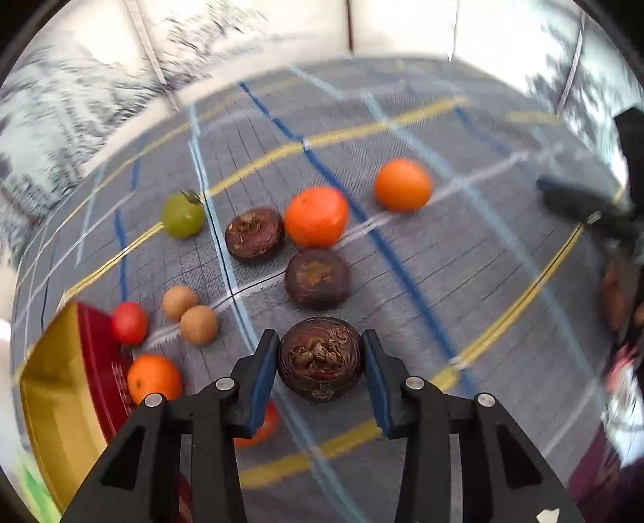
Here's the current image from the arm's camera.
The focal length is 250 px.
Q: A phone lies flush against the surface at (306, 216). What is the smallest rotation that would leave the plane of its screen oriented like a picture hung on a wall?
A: 73 degrees
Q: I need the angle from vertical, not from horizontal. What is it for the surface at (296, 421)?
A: 90 degrees
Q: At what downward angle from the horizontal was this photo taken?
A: 60 degrees
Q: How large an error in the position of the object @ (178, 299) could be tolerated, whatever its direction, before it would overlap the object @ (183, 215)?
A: 4.5 centimetres
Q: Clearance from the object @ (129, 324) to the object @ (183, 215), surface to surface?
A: 5.8 centimetres
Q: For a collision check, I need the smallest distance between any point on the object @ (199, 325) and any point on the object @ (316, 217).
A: 6.3 centimetres
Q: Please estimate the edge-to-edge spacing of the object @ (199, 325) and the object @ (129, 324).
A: 3.8 centimetres
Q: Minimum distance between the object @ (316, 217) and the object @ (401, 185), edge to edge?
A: 3.0 centimetres
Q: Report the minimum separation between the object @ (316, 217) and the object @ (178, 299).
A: 7.0 centimetres
